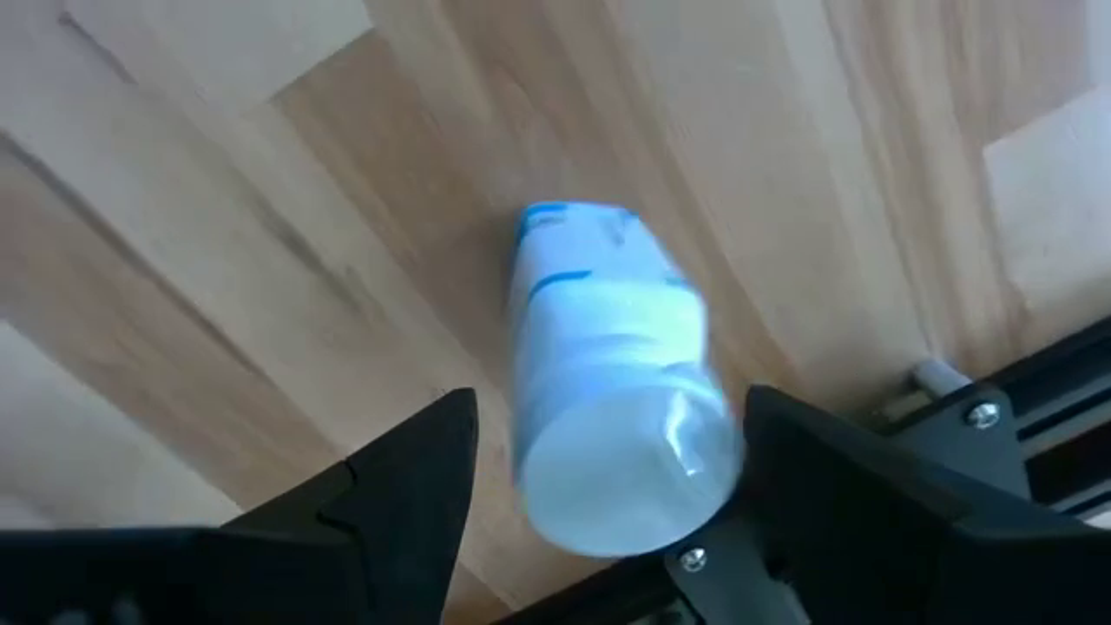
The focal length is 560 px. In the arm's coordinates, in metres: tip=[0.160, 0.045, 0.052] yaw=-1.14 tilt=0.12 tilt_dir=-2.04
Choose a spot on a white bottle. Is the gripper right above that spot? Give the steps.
White bottle: at (627, 433)
Going straight down, the gripper lands at: (622, 410)
Error right in the picture ~ -0.001 m
Error up in the picture ~ 0.005 m (as if seen from straight overhead; perspective puts the point's pixel below the landing spot)
Picture right, in the arm's axes = (cos(yaw), sin(yaw)) = (cos(-1.14), sin(-1.14)) = (0.418, -0.909)
Picture up, in the arm's axes = (-sin(yaw), cos(yaw)) = (0.909, 0.418)
Move = error right * picture right + error up * picture up = -0.001 * (0.418, -0.909) + 0.005 * (0.909, 0.418) = (0.004, 0.003) m
Goal = tip + move = (0.160, 0.045) + (0.004, 0.003) = (0.164, 0.048) m
Distance to move = sqrt(0.004**2 + 0.003**2) = 0.005 m
Lined up (within 0.02 m)? 0.005 < 0.02, so yes
